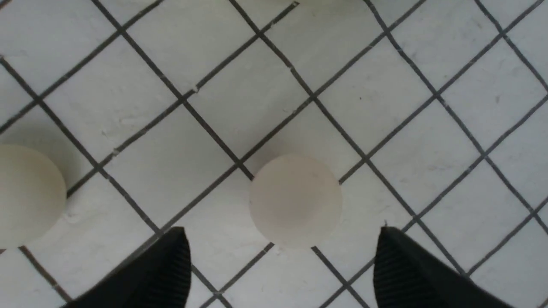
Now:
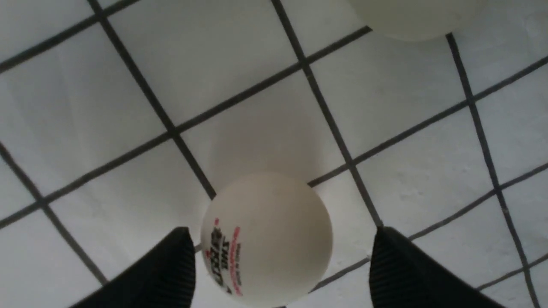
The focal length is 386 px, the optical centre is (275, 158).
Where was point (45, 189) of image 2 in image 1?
out of view
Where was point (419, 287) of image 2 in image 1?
on the gripper
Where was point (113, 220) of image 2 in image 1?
out of view
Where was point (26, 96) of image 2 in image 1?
out of view
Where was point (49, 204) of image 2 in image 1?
out of view
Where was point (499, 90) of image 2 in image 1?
out of view
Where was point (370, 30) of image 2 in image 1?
out of view
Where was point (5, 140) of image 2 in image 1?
out of view
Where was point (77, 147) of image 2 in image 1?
out of view
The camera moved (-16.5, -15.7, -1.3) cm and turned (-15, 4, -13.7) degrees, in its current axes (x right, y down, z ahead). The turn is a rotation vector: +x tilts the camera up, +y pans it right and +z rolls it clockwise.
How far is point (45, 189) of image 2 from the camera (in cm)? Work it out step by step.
Match in image 1: out of view, so can't triangulate
Depth ≈ 12.5 cm
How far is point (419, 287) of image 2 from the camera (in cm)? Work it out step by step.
Match in image 1: it moves with the camera, so can't triangulate
Depth ≈ 8.5 cm
